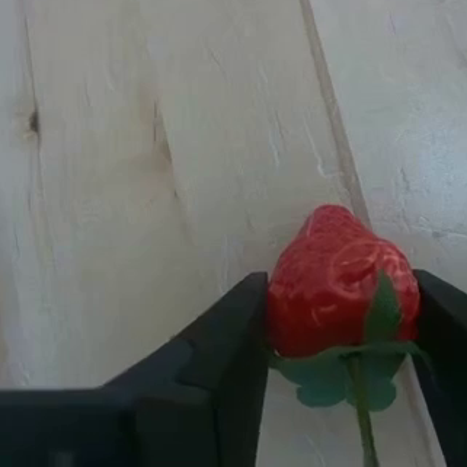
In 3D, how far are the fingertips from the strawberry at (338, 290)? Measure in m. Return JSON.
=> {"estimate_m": 0.026}
